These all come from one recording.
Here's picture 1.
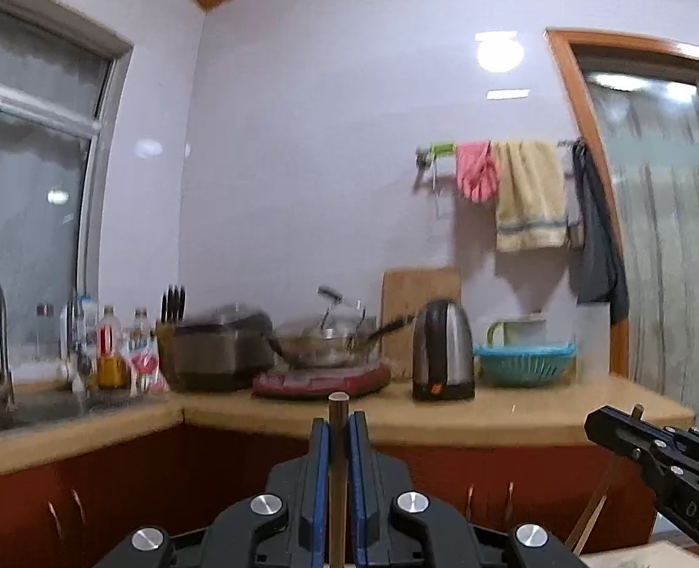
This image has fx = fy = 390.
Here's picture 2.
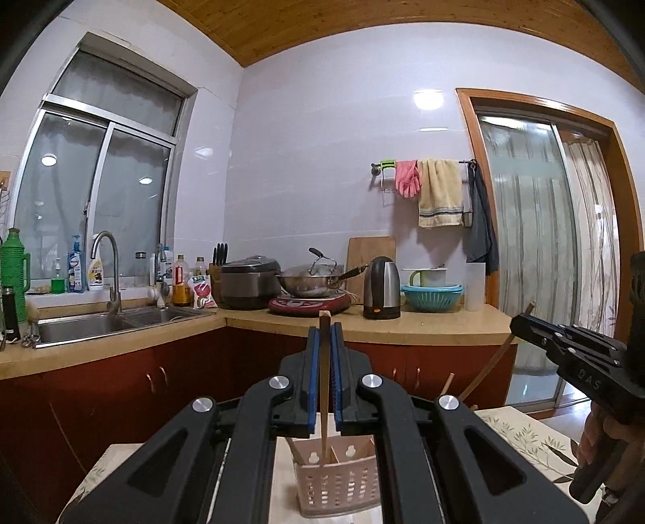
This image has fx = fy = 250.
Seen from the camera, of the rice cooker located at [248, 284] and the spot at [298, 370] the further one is the rice cooker located at [248, 284].
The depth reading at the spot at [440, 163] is 109 centimeters.
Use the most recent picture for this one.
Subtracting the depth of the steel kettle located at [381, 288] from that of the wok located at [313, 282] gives 16 centimeters.
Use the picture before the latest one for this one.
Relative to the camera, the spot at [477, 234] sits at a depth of 121 centimeters.
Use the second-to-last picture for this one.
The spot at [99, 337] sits 105 centimeters from the camera.
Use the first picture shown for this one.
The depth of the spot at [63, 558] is 43 centimeters.
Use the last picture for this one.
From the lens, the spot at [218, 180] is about 165 centimeters away.
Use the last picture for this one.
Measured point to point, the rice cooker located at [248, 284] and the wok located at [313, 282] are 31 centimeters apart.
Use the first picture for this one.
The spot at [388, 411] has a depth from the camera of 76 centimeters.
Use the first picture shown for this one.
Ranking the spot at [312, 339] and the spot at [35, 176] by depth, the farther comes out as the spot at [35, 176].
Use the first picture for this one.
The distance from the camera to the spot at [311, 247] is 142 centimeters.
